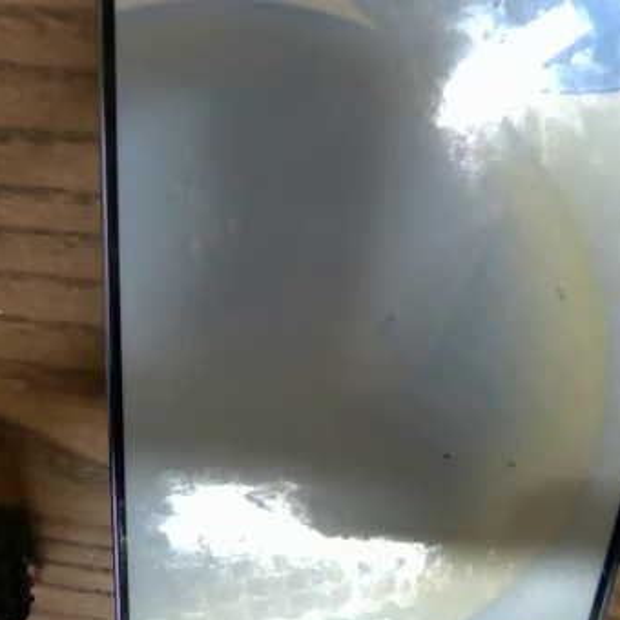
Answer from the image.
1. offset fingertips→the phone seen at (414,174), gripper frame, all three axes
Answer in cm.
The move is 1.3 cm right, 5.7 cm up and 0.3 cm forward.
